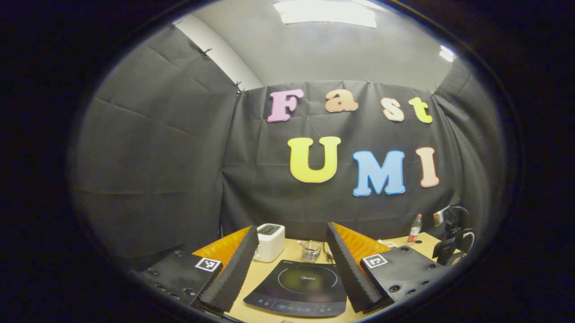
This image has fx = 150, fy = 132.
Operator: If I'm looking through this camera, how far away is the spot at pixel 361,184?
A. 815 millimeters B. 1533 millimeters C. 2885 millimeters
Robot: A
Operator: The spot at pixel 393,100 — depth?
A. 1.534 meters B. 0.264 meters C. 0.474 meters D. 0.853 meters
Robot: D
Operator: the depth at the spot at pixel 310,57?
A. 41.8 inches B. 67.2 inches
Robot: B
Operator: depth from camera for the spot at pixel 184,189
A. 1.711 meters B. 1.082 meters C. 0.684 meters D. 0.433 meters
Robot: C
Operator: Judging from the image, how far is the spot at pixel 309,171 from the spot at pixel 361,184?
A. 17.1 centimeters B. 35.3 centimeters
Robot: B
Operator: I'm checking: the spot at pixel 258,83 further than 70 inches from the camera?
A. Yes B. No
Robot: A
